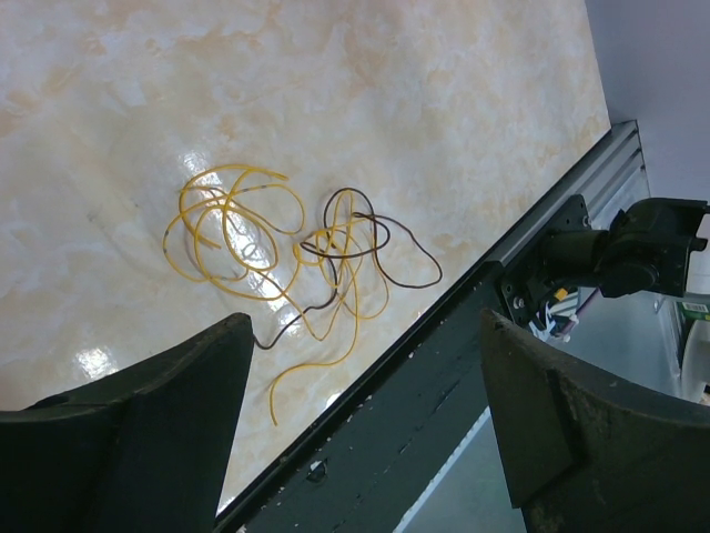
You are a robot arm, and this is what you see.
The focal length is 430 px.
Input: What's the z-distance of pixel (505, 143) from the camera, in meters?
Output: The depth is 0.452m.
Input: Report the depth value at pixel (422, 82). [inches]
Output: Roughly 14.7in from the viewpoint.
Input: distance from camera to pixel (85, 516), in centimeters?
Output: 6.6cm from the camera.
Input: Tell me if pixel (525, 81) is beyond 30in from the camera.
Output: No
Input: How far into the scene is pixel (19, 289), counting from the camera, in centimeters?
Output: Roughly 21.2cm.
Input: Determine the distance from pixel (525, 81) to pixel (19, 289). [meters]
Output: They're about 0.483m apart.
